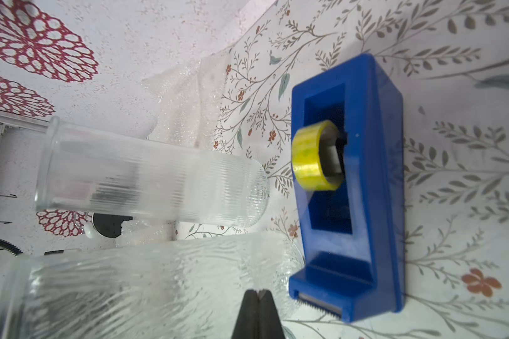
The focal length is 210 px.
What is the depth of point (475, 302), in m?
0.12
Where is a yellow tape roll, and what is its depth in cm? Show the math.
Location: (314, 141)
Edges: (292, 159), (336, 154)
Span in pixels = sqrt((336 - 292)^2 + (159 - 154)^2) = 44 px
Physical span ≈ 2.7 cm
Distance from the camera = focal length * physical span / span in pixels = 210 * 2.7 / 44 = 12.9 cm
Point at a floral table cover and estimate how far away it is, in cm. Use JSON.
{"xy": [468, 56], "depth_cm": 14.0}
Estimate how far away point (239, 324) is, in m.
0.07
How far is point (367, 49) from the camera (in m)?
0.19
